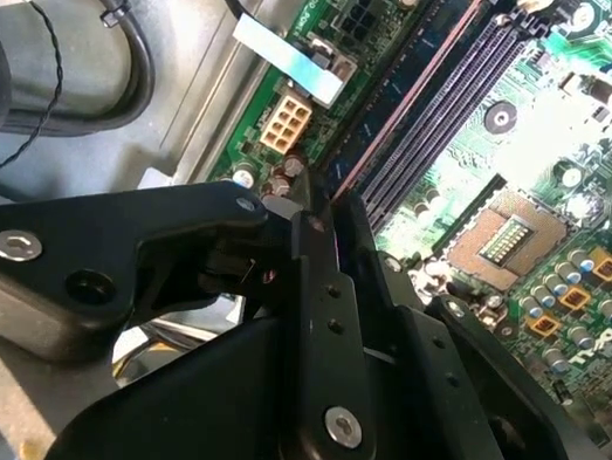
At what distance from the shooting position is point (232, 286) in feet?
0.363

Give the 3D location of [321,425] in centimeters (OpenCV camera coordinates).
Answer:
(0.2, 2.6, 6.2)

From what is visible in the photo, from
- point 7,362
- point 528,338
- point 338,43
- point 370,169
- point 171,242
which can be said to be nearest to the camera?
point 7,362

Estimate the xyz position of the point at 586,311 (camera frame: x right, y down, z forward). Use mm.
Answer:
(131, 38, 215)

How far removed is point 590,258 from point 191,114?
17.6 centimetres

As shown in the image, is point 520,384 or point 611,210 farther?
point 611,210

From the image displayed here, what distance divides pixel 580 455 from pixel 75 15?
188 mm

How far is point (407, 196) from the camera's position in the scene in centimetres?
18.1

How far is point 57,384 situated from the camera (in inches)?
2.53

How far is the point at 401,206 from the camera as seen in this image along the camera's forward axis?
0.184 m

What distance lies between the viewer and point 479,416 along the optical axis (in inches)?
3.05

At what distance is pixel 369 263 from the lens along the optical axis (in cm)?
12.4

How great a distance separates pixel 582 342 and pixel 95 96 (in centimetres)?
23.5

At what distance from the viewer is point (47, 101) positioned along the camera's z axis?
17.2cm

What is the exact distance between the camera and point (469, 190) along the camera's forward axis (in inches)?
7.11

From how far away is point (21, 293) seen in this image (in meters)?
0.062

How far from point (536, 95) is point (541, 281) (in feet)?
0.280

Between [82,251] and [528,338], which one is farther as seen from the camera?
[528,338]

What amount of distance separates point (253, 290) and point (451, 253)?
111 millimetres

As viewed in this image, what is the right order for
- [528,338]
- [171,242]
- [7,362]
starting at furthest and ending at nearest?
[528,338]
[171,242]
[7,362]

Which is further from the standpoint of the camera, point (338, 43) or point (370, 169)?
point (370, 169)

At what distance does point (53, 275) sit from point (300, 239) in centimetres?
5.7

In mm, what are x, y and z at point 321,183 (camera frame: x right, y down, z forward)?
(5, -15, 153)
